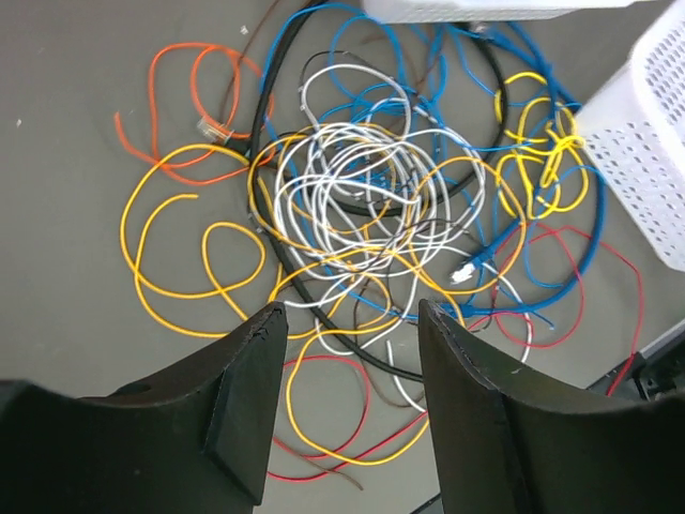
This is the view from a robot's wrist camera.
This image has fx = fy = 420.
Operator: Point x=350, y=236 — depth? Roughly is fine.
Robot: 33 cm, roughly.
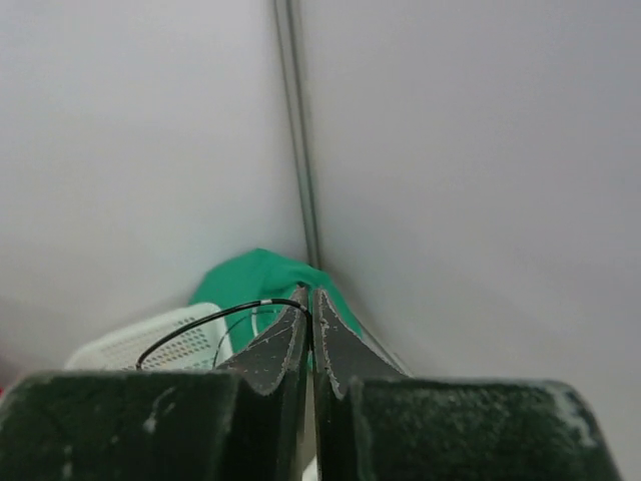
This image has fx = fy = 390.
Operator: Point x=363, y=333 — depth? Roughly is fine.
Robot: 79 cm, roughly.
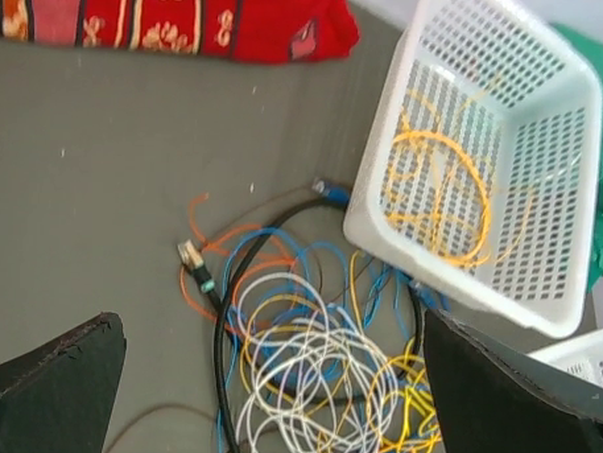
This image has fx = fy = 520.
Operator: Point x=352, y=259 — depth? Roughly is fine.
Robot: 53 cm, roughly.
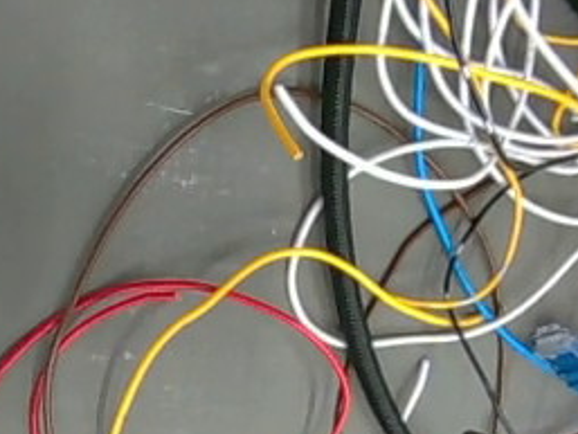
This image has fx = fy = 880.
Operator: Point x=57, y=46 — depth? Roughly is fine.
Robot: 19 cm, roughly.
